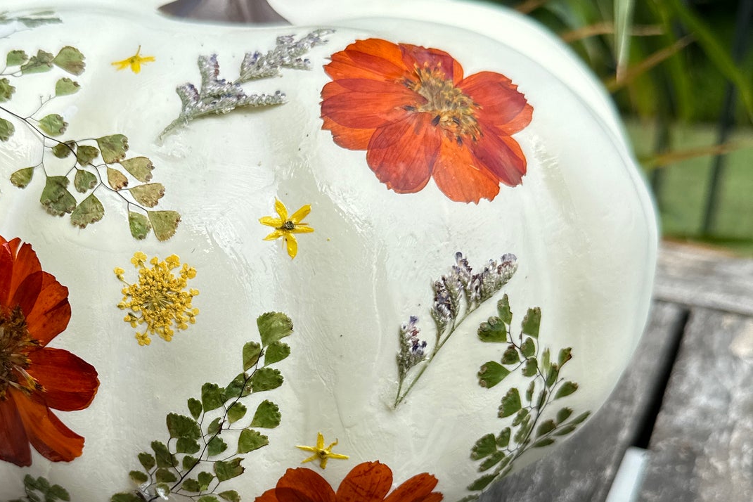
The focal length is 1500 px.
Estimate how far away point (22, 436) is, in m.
0.394
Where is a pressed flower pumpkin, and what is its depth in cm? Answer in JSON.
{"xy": [162, 272], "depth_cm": 37.1}
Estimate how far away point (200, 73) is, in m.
0.392
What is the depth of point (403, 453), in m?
0.387
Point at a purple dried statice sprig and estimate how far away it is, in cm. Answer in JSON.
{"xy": [248, 72], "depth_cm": 39.0}
